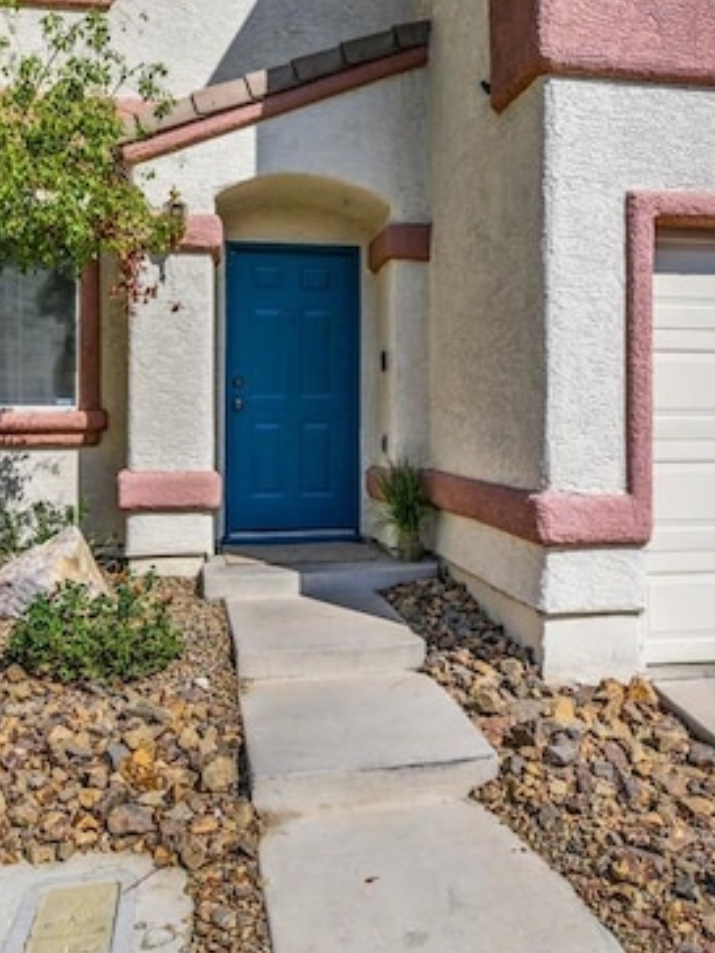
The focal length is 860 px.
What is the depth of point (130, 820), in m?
3.477
